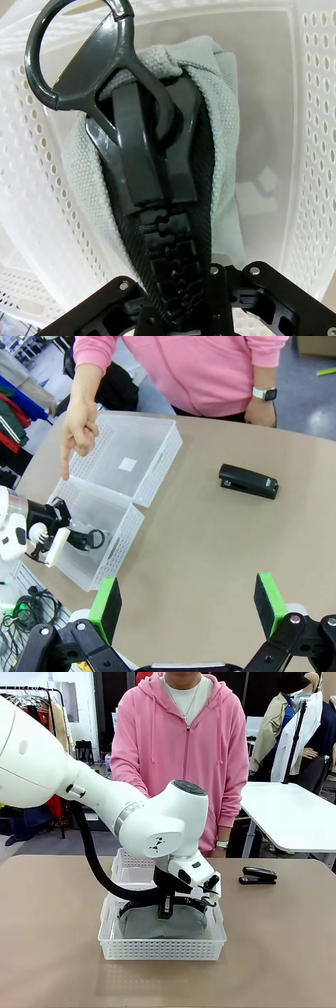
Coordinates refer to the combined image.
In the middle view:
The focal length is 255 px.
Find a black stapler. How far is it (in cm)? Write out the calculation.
Location: (248, 480)
Endpoints: (218, 474), (277, 489)
Size in pixels = sqrt((277 - 218)^2 + (489 - 474)^2) = 61 px
Physical size ≈ 11.7 cm
Distance = focal length * physical size / size in pixels = 255 * 11.7 / 61 = 48.9 cm
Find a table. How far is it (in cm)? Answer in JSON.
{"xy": [240, 546], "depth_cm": 47.1}
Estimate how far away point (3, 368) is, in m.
1.738
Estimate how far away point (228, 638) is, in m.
0.413
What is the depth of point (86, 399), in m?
0.442
